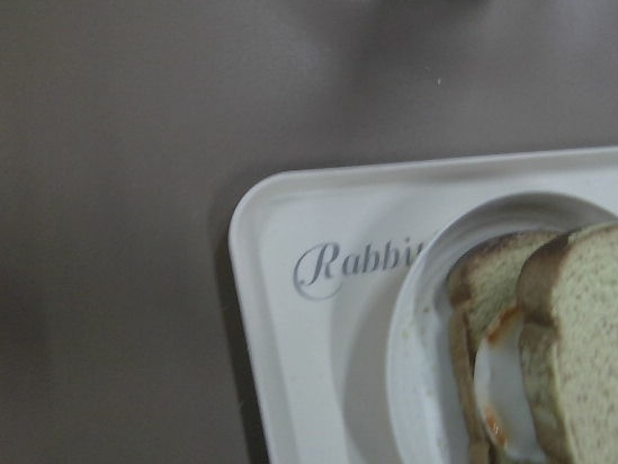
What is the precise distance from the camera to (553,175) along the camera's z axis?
0.31m

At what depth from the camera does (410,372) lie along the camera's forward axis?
25.8cm

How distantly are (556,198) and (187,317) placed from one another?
0.694 ft

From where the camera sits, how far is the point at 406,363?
25.8cm

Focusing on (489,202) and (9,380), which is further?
(489,202)

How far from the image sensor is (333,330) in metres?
0.25

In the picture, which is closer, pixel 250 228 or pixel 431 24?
pixel 250 228

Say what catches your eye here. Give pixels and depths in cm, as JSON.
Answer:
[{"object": "white egg", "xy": [502, 381], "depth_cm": 25.3}, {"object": "sandwich", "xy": [605, 351], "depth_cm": 24.2}, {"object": "tray", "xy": [302, 340], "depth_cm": 24.5}]

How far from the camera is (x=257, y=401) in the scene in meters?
0.24

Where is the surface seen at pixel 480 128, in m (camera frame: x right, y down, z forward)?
(0.100, -0.060, 0.304)

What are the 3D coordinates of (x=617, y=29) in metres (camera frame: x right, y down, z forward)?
(0.213, -0.139, 0.356)

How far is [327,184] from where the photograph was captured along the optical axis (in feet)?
0.87

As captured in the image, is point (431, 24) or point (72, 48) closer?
point (72, 48)

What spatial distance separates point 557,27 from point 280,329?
27.0cm

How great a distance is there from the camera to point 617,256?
0.26m

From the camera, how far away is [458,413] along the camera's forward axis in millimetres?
260

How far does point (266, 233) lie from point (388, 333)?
3.05 inches

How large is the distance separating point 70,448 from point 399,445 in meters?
0.14
